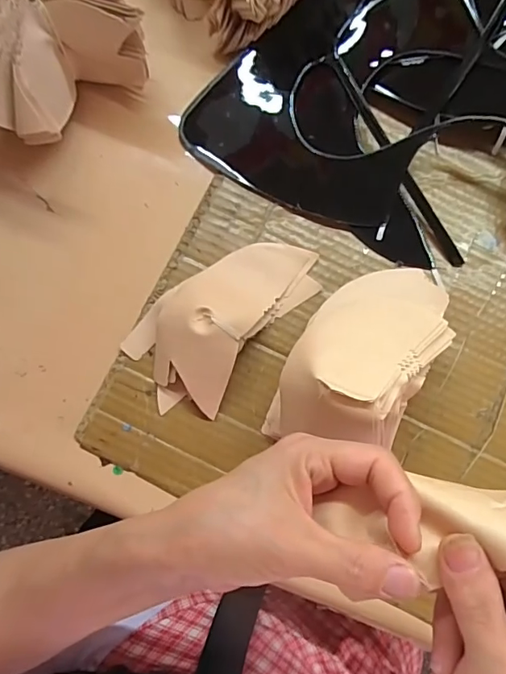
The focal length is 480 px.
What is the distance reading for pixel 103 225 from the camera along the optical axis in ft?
1.443

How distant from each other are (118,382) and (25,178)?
0.630ft

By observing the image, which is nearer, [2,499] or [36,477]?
[36,477]

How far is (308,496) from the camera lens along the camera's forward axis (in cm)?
21.4

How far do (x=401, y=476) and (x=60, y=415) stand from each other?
281mm

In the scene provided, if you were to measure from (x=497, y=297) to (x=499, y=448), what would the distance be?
0.402ft

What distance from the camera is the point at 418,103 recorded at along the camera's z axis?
0.395 metres

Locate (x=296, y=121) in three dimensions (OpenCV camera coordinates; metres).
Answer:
(0.038, -0.175, 0.407)

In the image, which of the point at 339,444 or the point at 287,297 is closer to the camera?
the point at 339,444

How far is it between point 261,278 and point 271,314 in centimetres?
3.0

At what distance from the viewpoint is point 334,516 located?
226mm

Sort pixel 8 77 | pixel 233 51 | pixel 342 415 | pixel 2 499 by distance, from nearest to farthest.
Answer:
pixel 342 415
pixel 8 77
pixel 233 51
pixel 2 499

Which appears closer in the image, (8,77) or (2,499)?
(8,77)

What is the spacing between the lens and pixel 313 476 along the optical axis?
8.58 inches

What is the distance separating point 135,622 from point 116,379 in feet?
0.598

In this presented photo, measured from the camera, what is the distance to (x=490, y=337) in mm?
370

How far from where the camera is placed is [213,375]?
1.179ft

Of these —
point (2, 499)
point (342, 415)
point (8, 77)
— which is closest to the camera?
point (342, 415)

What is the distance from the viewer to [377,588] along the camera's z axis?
190mm

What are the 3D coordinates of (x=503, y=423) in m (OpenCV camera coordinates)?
(0.201, 0.069, 0.357)

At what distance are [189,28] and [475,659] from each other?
1.679ft

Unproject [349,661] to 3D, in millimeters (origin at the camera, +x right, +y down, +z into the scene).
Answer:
(87, 293, 400)

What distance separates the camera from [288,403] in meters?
0.304
